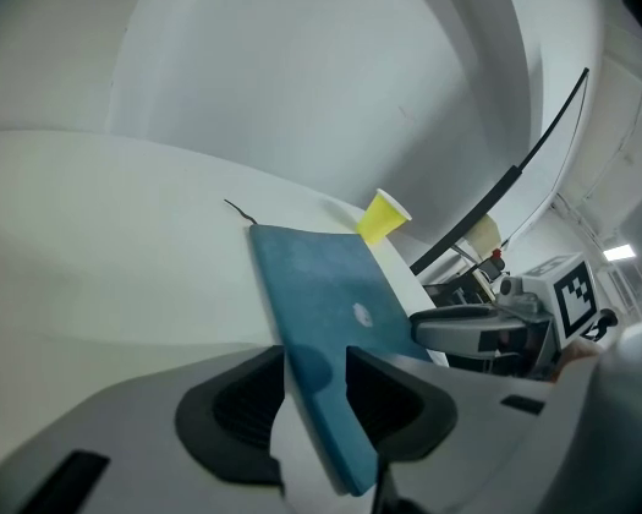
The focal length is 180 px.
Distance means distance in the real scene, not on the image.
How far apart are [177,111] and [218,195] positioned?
0.30 m

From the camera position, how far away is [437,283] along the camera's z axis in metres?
2.44

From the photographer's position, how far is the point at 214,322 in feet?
0.33

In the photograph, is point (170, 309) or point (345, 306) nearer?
point (170, 309)

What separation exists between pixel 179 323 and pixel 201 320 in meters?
0.01

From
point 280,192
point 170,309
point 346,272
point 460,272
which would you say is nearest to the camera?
point 170,309

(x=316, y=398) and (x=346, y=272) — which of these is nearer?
(x=316, y=398)

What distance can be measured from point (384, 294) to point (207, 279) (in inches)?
6.52

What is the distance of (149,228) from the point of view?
10.9 cm

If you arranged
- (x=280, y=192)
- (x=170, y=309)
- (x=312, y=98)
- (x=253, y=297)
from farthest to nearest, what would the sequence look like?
(x=312, y=98), (x=280, y=192), (x=253, y=297), (x=170, y=309)

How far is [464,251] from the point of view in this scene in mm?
627

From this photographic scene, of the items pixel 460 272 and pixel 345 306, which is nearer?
pixel 345 306

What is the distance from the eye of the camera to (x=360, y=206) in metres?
0.70

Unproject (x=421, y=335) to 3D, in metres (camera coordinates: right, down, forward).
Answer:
(0.099, 0.077, 0.161)

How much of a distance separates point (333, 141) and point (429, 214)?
0.76m

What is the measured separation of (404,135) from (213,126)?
54.8 centimetres

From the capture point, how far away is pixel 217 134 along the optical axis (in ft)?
1.09

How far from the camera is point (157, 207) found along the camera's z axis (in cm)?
12.3

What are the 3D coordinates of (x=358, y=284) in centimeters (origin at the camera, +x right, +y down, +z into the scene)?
(3.7, 2.7, 17.9)

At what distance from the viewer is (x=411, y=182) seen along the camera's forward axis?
0.70 m

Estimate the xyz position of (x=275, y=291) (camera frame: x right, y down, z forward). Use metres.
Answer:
(-0.033, 0.026, 0.132)

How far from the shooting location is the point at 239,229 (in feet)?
0.54

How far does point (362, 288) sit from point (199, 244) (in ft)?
0.49
